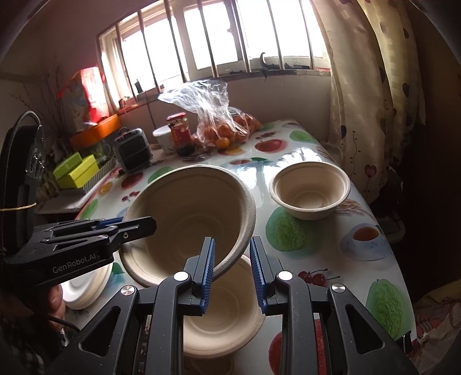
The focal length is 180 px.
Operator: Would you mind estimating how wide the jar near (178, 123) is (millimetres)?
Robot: 56 millimetres.
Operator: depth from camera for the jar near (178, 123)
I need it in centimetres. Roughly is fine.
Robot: 49 centimetres.
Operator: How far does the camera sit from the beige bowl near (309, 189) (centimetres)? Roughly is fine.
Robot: 30 centimetres.
